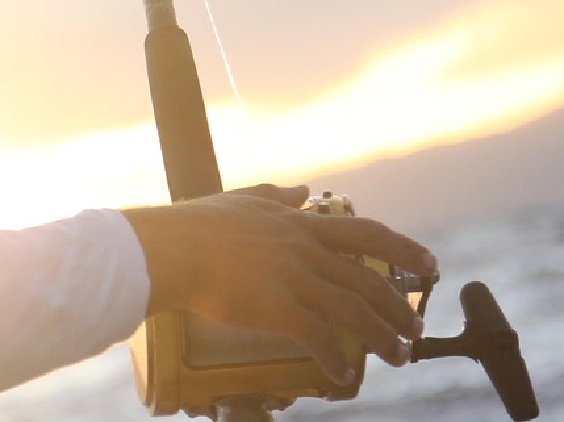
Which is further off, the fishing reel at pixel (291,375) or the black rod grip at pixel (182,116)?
black rod grip
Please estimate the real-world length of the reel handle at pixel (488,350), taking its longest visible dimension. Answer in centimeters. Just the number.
9.1
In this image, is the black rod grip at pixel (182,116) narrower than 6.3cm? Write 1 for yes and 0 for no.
1
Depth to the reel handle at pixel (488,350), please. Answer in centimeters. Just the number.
150.4
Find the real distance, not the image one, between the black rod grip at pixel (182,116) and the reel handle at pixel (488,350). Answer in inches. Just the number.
10.9
